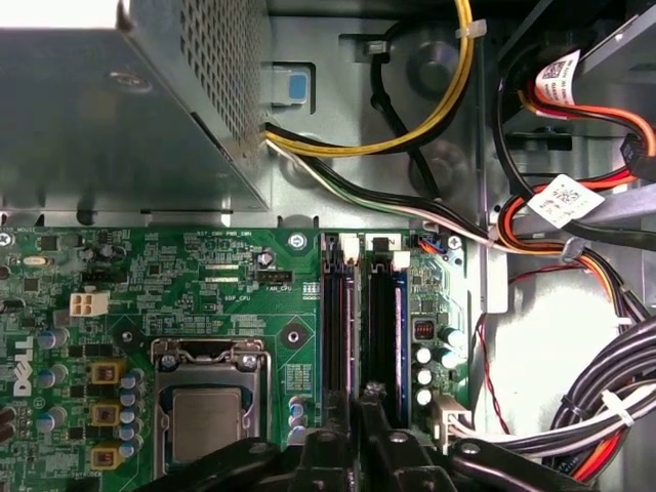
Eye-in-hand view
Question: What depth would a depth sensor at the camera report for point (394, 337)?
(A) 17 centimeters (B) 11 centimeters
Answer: A

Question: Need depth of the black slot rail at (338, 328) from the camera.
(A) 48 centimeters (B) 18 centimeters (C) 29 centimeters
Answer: B

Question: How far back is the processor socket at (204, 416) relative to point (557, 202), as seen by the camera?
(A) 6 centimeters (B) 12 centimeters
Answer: A

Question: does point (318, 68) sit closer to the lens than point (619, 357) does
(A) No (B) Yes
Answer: A

